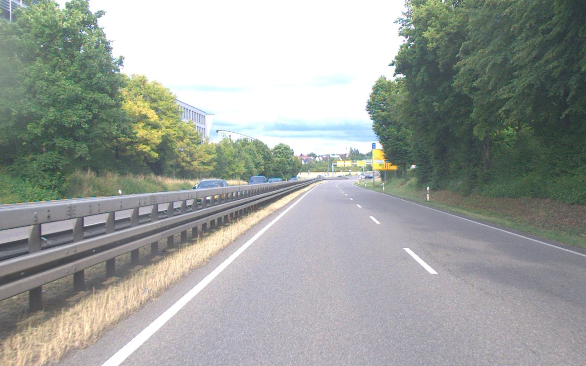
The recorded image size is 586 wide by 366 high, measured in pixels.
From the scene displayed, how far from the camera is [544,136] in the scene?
103 feet

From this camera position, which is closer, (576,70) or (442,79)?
(576,70)

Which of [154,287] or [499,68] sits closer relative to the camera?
[154,287]

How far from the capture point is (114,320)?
23.7ft

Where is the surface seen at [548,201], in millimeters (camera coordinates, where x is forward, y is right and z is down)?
(29832, 11354, 782)

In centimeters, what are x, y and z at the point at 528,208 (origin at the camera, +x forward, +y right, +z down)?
(3094, 1083, 111)

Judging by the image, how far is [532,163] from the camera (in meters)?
36.7

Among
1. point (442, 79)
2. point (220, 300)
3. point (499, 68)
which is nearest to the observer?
point (220, 300)

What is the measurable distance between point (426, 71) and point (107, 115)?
1964 cm

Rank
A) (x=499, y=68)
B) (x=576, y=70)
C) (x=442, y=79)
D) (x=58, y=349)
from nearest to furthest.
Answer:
(x=58, y=349), (x=576, y=70), (x=499, y=68), (x=442, y=79)

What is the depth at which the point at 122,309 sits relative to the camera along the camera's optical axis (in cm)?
781

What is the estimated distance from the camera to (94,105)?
134 ft

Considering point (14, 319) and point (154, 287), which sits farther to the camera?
point (154, 287)

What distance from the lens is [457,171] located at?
186 feet

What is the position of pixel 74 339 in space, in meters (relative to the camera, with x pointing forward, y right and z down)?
(6.37, -1.98, 1.36)

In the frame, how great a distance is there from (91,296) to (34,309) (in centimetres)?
92

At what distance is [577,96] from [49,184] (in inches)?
1136

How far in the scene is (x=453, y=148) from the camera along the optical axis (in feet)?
176

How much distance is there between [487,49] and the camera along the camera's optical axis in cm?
3180

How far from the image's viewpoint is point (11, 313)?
776cm

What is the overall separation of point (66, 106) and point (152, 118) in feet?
119

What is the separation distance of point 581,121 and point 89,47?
27.7 metres

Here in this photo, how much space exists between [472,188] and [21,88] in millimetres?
30096
